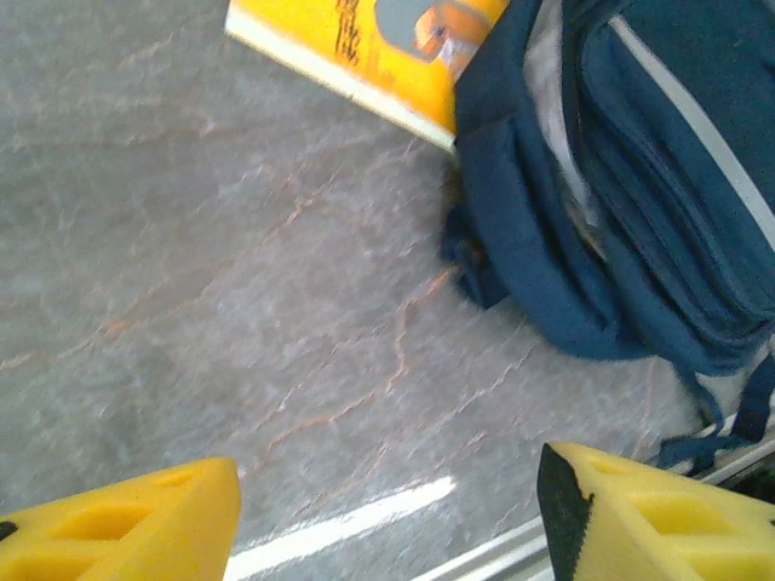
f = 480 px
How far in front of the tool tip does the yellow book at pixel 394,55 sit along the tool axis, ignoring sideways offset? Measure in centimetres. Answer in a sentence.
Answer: The fingertips would draw even with the yellow book at pixel 394,55 after a forward move of 28.8 centimetres.
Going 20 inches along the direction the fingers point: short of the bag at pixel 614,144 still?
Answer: No
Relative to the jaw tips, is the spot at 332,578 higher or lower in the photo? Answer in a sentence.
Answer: The spot at 332,578 is lower in the photo.
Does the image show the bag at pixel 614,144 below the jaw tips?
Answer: No.
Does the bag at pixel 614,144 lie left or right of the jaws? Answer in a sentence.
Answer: The side of the gripper that the bag at pixel 614,144 is on is the right.
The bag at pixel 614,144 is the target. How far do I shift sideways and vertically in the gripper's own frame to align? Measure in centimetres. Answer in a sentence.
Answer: To center the bag at pixel 614,144 on the tool axis, the gripper moves 13.3 centimetres right and 2.9 centimetres up.
